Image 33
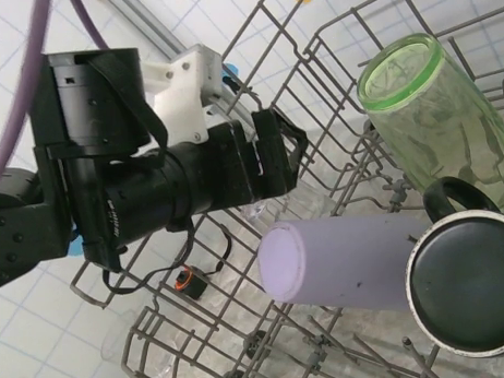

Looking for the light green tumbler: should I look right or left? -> Right.
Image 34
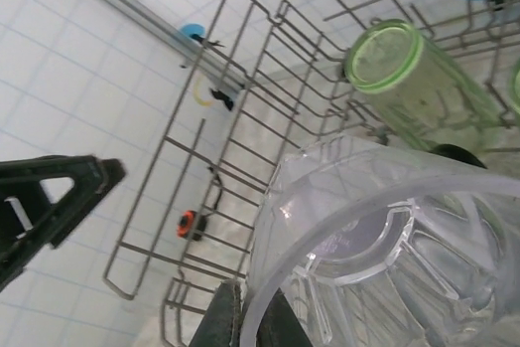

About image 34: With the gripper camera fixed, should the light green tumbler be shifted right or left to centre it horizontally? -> Left.
